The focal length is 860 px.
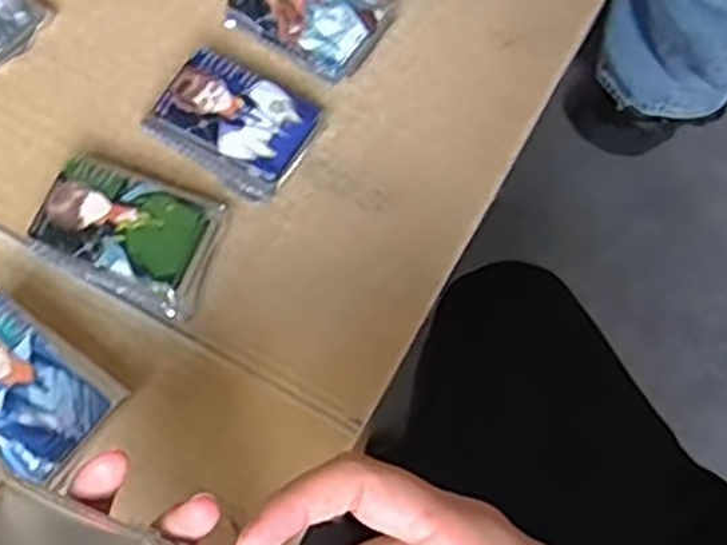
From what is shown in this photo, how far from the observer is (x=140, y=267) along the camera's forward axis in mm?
455

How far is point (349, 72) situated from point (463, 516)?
12.44 inches

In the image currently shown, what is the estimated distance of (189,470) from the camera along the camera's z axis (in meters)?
0.424

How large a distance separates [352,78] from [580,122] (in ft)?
3.021

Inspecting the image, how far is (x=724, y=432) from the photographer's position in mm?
1256

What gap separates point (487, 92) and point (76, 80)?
25.0cm

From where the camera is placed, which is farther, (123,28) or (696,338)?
(696,338)

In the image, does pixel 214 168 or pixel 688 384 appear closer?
pixel 214 168

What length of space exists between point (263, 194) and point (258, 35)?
0.112 meters

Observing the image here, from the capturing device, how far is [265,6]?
0.529 metres

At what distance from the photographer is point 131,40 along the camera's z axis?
1.749ft

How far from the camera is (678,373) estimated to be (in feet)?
4.212

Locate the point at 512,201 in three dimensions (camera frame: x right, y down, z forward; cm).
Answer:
(22.0, -10.6, 129.1)

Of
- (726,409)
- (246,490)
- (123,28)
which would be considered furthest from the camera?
(726,409)

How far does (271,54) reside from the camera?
21.02 inches

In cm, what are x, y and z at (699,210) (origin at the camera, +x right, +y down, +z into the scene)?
(52.5, -9.7, 138.1)

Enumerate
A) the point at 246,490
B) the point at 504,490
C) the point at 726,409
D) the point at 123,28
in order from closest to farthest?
the point at 246,490, the point at 123,28, the point at 504,490, the point at 726,409

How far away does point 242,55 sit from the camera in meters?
0.537

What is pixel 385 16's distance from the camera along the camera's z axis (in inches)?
21.25

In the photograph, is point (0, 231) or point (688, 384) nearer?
point (0, 231)

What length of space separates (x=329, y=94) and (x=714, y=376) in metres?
0.959

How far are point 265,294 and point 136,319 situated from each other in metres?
0.070

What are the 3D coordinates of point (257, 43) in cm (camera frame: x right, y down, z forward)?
(-6.6, -14.3, 53.4)
